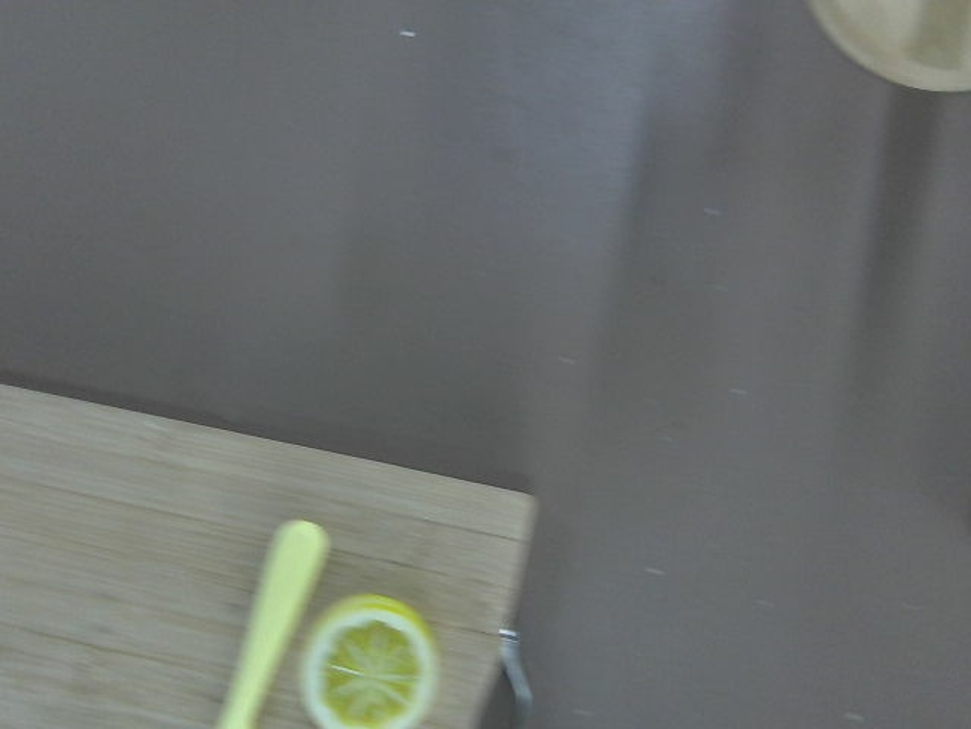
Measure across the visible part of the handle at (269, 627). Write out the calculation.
Actual size ≈ 2.1 cm
Edges: (249, 619), (290, 636)
Size in pixels = √((290 - 249)² + (636 - 619)²) = 44 px
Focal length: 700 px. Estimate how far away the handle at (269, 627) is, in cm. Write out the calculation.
Distance from the camera = focal length × actual size / size in pixels = 700 × 2.1 / 44 = 33.4 cm
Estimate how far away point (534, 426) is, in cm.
34.4
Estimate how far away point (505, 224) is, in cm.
35.2
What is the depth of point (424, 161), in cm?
35.6
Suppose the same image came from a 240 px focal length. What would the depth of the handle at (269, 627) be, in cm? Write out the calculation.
Distance from the camera = focal length × actual size / size in pixels = 240 × 2.1 / 44 = 11.5 cm
